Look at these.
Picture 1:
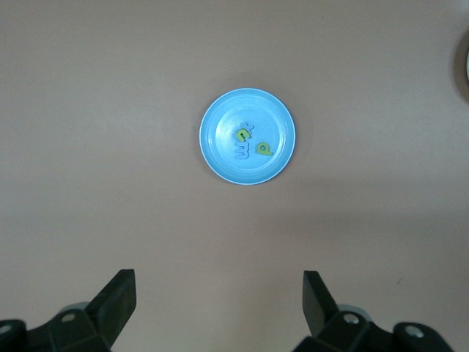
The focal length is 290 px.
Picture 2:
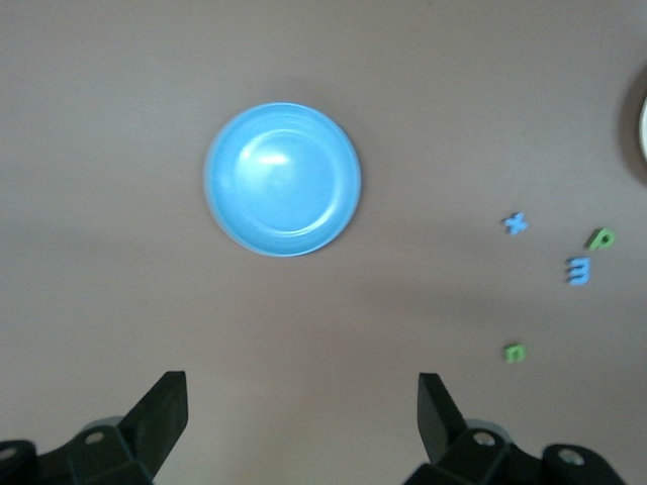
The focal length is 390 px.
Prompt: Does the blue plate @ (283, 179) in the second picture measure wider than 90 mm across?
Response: Yep

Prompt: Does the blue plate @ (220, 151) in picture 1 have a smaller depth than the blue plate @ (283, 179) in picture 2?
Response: Nope

